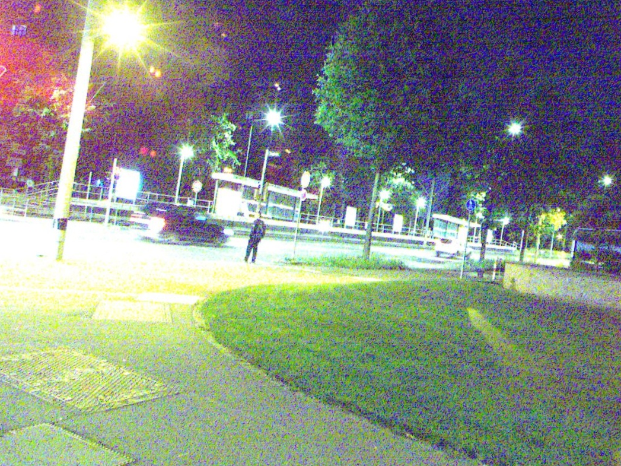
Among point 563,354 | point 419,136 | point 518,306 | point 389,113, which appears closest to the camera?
point 563,354

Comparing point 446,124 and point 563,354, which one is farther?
point 446,124

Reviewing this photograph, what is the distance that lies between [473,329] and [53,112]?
47.8 metres

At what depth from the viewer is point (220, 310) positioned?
27.5 ft

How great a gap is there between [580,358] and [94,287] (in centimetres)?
763

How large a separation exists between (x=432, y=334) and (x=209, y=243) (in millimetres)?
20427

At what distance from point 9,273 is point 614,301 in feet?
32.5

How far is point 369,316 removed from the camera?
7.20m

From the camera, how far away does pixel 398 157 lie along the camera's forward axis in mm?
23555

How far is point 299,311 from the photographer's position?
25.8 feet

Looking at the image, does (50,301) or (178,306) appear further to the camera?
(178,306)

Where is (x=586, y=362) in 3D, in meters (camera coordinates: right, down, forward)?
(2.65, 1.19, 5.41)

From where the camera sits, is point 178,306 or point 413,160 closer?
point 178,306

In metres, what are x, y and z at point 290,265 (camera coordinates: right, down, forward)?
(-0.71, 1.12, 21.53)

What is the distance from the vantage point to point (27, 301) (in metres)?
8.15

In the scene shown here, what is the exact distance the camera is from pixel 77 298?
29.0 feet

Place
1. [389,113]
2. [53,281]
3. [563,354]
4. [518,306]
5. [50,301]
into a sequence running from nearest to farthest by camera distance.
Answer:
[563,354] < [518,306] < [50,301] < [53,281] < [389,113]

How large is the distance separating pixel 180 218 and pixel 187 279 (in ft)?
41.7

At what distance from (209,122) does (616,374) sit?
5678cm

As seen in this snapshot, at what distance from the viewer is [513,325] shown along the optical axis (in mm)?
6403

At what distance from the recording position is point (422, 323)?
6717 mm

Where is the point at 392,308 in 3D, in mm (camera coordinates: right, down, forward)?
(1060, 931, 7405)

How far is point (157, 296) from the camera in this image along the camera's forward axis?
31.8 feet
